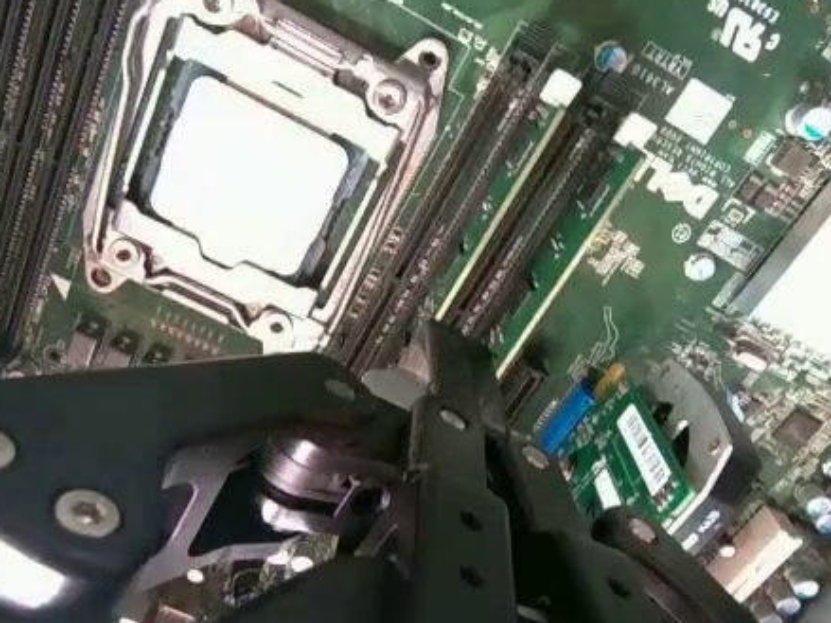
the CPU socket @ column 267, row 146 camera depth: 8 inches
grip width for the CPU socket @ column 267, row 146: 3 inches
